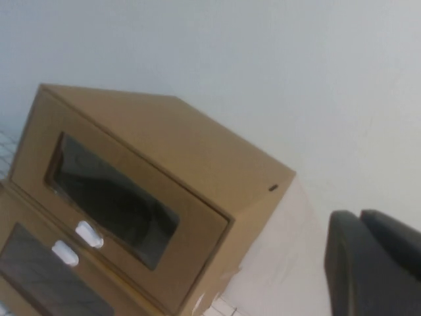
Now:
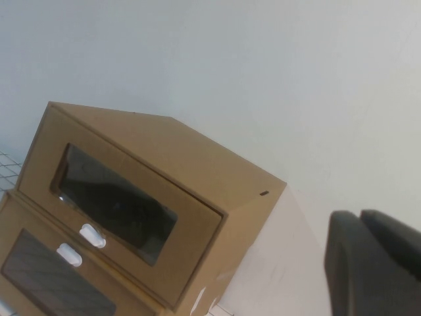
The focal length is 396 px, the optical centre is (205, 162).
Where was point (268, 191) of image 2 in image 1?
[277, 185]
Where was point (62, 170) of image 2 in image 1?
[56, 162]
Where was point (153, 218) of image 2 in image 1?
[154, 219]
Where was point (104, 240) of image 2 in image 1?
[101, 240]
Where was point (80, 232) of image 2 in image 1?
[76, 230]
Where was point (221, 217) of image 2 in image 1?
[227, 222]
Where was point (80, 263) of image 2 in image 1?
[77, 263]
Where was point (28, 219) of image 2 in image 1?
[21, 213]
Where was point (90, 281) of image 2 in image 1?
[86, 281]
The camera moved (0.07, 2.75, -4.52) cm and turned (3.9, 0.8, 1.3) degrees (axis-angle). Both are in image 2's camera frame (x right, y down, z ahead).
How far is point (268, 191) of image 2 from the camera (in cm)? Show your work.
In image 1: (277, 185)
Lens distortion: small
Corrected for the turn = (277, 185) rotated by (-3.9, -0.8, -1.3) degrees = (273, 211)
Shift in y = 211 − 191 = 20 px
Pixels from centre = 211 − 162 = 49 px
Depth = (focal length × move down − pixels from centre × move ahead) ÷ shift = (396 × 2.75 − 49 × (-4.52)) ÷ 20 = (1089 − (-221.48)) ÷ 20 = 1310.48 ÷ 20 = 65.5 cm
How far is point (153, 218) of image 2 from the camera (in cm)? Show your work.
In image 1: (154, 219)
Lens distortion: small
Corrected for the turn = (154, 219) rotated by (-3.9, -0.8, -1.3) degrees = (149, 248)
Shift in y = 248 − 218 = 30 px
Pixels from centre = 248 − 162 = 86 px
Depth = (focal length × move down − pixels from centre × move ahead) ÷ shift = (396 × 2.75 − 86 × (-4.52)) ÷ 30 = (1089 − (-388.72)) ÷ 30 = 1477.72 ÷ 30 = 49.3 cm
